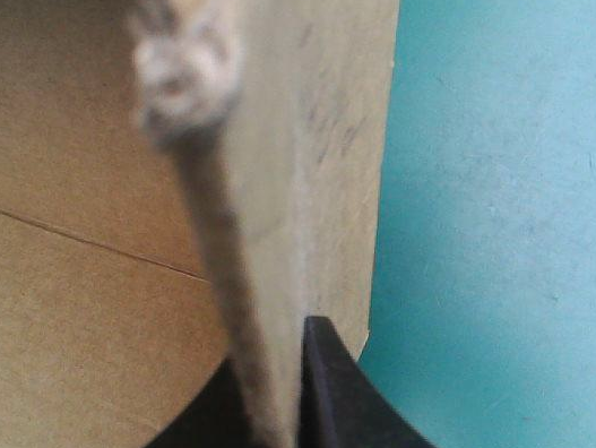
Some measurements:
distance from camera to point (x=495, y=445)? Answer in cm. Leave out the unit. 25.7
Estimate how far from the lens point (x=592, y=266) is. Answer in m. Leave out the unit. 0.256
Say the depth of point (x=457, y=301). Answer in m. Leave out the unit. 0.270
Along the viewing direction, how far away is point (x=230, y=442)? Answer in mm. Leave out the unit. 73
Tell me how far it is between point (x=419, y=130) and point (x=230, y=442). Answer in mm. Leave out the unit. 239
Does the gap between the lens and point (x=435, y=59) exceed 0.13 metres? Yes
